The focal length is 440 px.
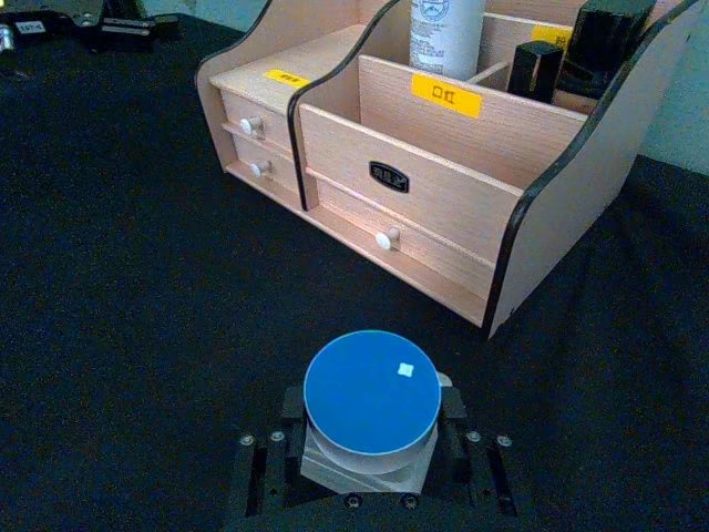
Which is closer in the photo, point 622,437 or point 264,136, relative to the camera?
point 622,437

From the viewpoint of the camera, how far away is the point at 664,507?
183 millimetres

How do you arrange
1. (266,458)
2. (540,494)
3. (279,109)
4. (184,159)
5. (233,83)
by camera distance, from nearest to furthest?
(266,458)
(540,494)
(279,109)
(233,83)
(184,159)

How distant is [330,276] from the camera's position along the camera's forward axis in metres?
0.294

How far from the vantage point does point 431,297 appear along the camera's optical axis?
0.898 feet

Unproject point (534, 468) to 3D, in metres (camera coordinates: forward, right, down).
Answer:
(0.198, 0.083, 0.092)

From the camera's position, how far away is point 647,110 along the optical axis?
270 millimetres

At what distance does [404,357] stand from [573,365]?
12.9 cm

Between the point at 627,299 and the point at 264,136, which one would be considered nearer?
the point at 627,299

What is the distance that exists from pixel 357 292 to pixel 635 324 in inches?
6.44

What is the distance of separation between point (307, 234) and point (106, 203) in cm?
18.7

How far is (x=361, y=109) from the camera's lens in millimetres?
322

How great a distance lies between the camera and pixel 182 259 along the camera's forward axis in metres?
0.315

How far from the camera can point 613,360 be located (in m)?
0.233

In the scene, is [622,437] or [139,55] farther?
[139,55]

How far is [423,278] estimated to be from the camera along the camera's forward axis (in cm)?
27.8

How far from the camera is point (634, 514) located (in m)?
0.182

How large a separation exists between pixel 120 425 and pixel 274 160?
0.214 meters

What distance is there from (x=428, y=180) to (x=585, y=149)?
7.6 centimetres

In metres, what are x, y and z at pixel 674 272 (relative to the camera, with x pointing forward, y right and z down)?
(0.273, 0.204, 0.004)

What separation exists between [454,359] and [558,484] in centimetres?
7.6

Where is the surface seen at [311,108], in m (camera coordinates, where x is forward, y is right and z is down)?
(0.276, -0.025, -0.100)

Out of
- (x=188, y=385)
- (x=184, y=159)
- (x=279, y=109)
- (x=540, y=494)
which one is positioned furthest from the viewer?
(x=184, y=159)
